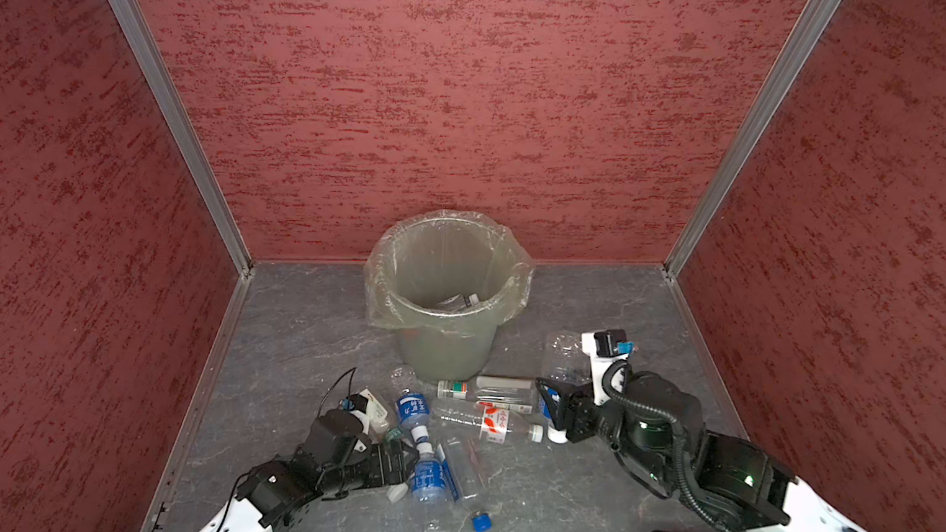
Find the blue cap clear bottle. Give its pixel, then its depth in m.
(463, 460), 0.867 m
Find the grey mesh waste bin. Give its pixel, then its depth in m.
(447, 282), 1.008 m
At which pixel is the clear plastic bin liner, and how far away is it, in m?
(430, 274), 1.023 m
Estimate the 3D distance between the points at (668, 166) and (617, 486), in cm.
71.4
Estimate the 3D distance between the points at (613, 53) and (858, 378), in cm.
68.9
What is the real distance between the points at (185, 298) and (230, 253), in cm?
24.5
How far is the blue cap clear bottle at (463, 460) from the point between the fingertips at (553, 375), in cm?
30.6
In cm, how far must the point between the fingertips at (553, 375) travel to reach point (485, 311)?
17.4
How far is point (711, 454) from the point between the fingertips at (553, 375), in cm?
22.7
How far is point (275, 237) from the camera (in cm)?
121.7
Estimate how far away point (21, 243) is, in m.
0.61
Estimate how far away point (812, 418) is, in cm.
80.6
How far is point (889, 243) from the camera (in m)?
0.68
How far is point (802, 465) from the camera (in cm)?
83.1
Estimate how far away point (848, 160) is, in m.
0.74
